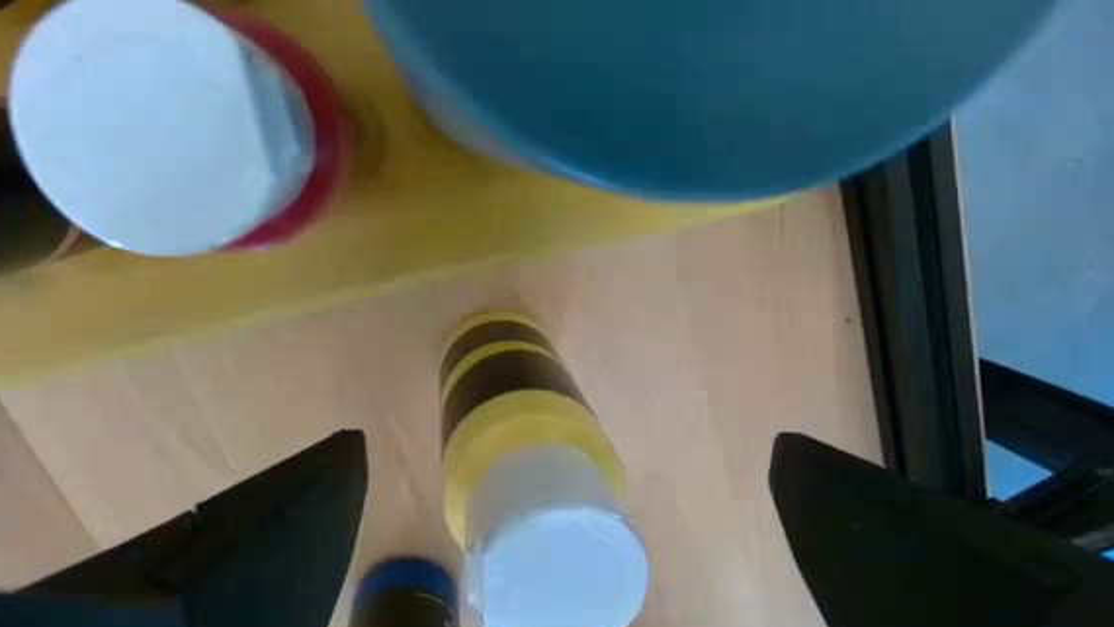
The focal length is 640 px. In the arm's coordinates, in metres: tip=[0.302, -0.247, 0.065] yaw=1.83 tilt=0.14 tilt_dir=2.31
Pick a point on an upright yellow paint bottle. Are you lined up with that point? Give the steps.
Upright yellow paint bottle: at (530, 491)
Where the gripper would land: (578, 455)
Gap right in the picture ≈ -0.010 m
Gap up in the picture ≈ 0.001 m
Picture right, in the arm's axes = (cos(yaw), sin(yaw)) = (cos(1.83), sin(1.83)) = (-0.256, 0.967)
Picture up, in the arm's axes = (-sin(yaw), cos(yaw)) = (-0.967, -0.256)
Move = gap right · picture right + gap up · picture up = -0.010 · (-0.256, 0.967) + 0.001 · (-0.967, -0.256) = (0.002, -0.010) m
Target = tip + move = (0.302, -0.247) + (0.002, -0.010) = (0.304, -0.257) m
Distance to move = √(0.002² + (-0.010)²) = 0.010 m
Lined up (within 0.02 m)? 0.010 < 0.02, so yes
